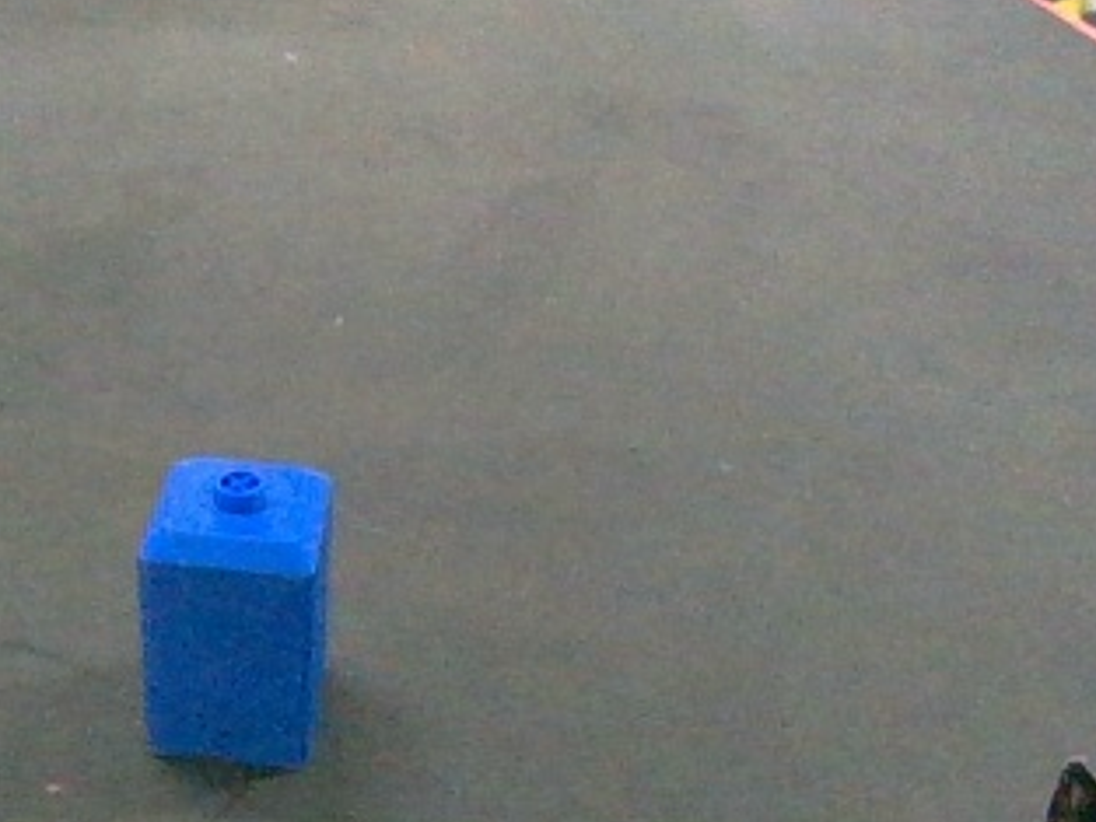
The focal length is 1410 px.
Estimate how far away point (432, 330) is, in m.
0.63
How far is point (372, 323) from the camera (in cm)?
63.2
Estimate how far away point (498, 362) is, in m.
0.61
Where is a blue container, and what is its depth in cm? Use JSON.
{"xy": [232, 575], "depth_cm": 35.2}
